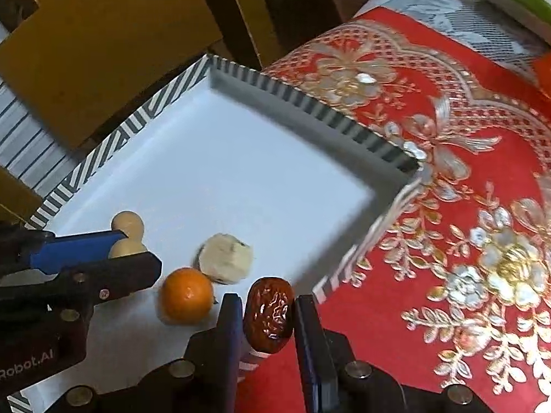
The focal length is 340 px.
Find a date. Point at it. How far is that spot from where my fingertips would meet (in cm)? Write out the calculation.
Where the fingertips would meet: pixel (265, 309), depth ≈ 12.9 cm
Date: pixel (269, 315), depth ≈ 11.4 cm
Forward = object depth - fingertip depth = 11.4 - 12.9 = -1.5 cm
Right of the fingertips ≈ 0.1 cm
Down from the fingertips ≈ -0.2 cm
Total distance = √(forward² + right² + down²) = √((-1.5)² + 0.1² + (-0.2)²) = 1.5 cm
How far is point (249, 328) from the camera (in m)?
0.11
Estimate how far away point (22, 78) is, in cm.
45.2
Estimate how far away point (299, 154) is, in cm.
24.8
